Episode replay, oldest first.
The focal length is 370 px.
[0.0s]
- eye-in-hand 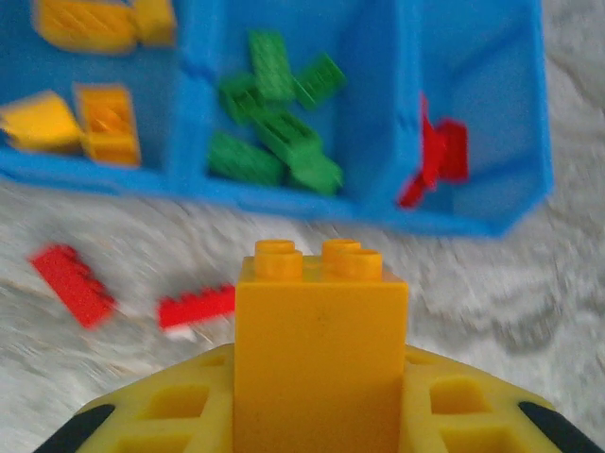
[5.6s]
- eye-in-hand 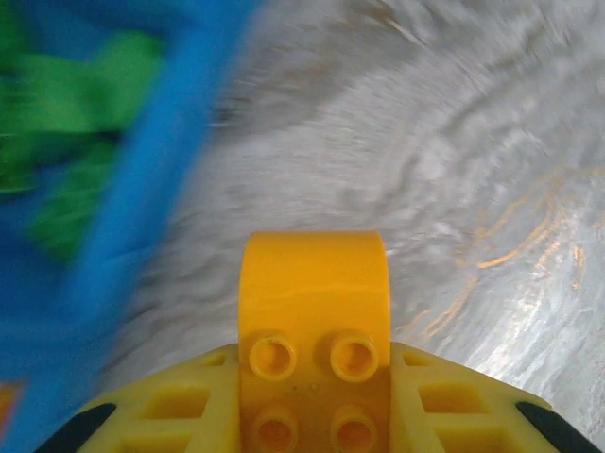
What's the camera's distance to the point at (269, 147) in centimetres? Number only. 20.2
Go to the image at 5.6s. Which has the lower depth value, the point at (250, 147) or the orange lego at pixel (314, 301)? orange lego at pixel (314, 301)
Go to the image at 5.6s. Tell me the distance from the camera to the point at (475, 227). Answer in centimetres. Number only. 19.4
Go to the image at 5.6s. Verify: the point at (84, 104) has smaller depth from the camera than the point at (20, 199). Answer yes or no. yes
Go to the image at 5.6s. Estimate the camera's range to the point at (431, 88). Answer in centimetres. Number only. 19.6
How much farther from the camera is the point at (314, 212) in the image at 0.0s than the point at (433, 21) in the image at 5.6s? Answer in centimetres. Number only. 11.1
